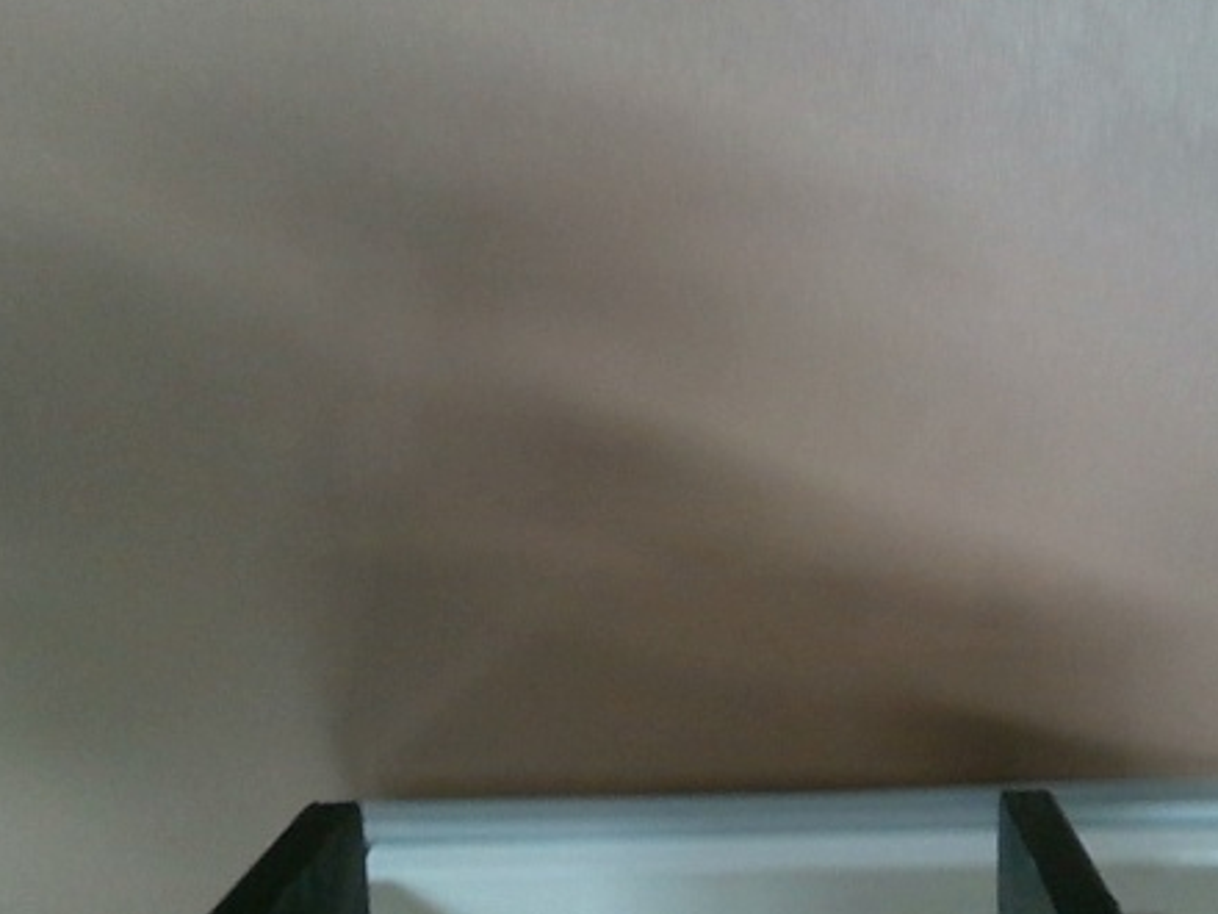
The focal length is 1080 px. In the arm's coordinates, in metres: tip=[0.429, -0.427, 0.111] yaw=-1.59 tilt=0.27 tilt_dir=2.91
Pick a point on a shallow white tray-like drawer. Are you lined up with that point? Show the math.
Shallow white tray-like drawer: pixel (831, 848)
Going straight down, the gripper lands at: (741, 499)
Error right in the image ≈ 0.024 m
Error up in the image ≈ -0.089 m
Image right, in the arm's axes = (cos(yaw), sin(yaw)) = (cos(-1.59), sin(-1.59)) = (-0.019, -1.000)
Image up, in the arm's axes = (-sin(yaw), cos(yaw)) = (1.000, -0.019)
Move = error right * image right + error up * image up = 0.024 * (-0.019, -1.000) + (-0.089) * (1.000, -0.019) = (-0.089, -0.022) m
Target = tip + move = (0.429, -0.427) + (-0.089, -0.022) = (0.340, -0.449) m
Distance to move = sqrt((-0.089)^2 + (-0.022)^2) = 0.092 m
Lined up (within 0.02 m)? 0.092 >= 0.02, so no
